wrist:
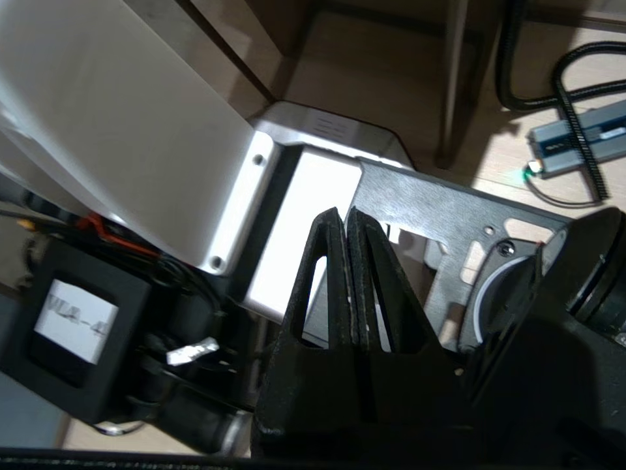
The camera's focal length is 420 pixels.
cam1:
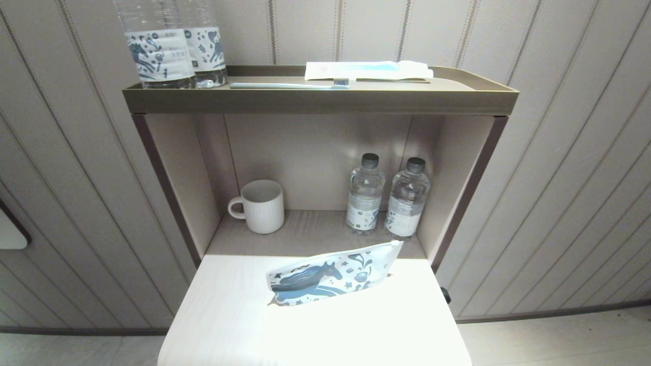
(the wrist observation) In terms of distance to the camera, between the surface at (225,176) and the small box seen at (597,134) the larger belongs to the small box seen at (597,134).
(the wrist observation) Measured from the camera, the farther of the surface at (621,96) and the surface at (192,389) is the surface at (621,96).
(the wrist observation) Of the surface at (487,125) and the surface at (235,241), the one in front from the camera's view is the surface at (235,241).
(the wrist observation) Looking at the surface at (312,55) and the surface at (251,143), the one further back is the surface at (312,55).
